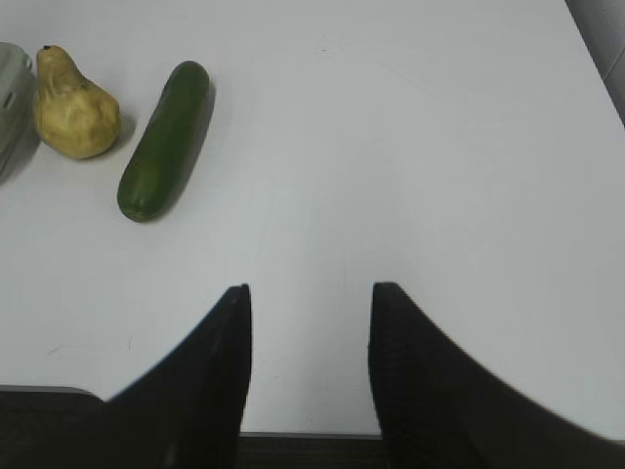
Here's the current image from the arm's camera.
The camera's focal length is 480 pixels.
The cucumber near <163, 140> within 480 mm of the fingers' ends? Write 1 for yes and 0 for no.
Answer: 1
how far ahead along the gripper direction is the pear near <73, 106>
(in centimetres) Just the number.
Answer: 29.7
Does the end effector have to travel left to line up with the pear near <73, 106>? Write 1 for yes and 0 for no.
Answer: 1
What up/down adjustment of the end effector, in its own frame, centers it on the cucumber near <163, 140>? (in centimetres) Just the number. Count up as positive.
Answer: -3.3
